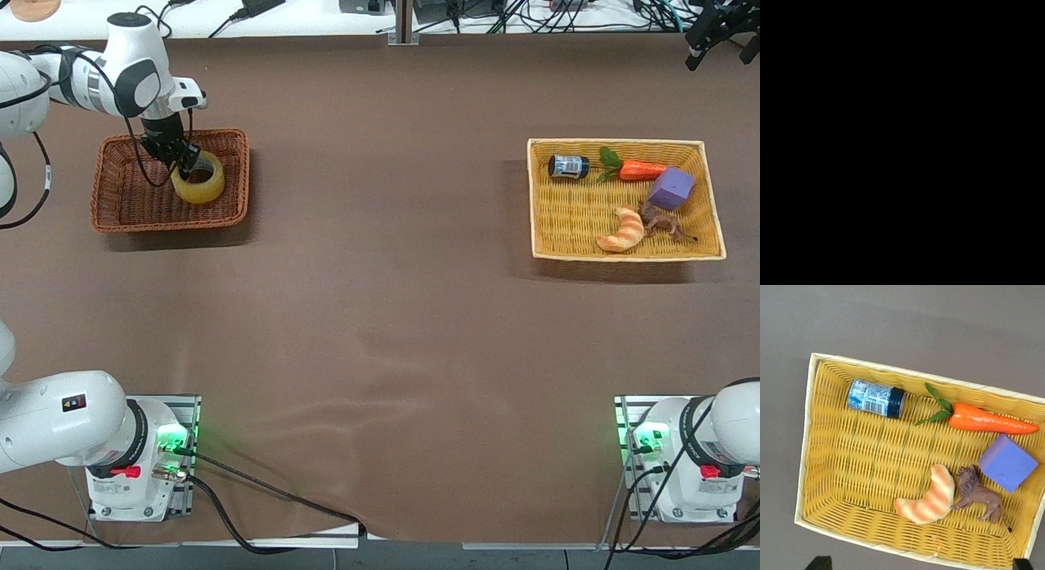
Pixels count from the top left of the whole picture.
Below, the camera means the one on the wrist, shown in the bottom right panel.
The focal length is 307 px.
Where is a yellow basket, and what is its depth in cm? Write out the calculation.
Position in the image: (808, 444)
Edges: (910, 557), (946, 378)
Size in the image = √((946 - 910)² + (557 - 378)²) = 183 px
Real size ≈ 28.9 cm
Distance from the camera = focal length × real size / size in the image = 307 × 28.9 / 183 = 48.5 cm
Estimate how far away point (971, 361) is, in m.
0.49
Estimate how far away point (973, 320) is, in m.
0.47
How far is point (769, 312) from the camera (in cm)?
48.5
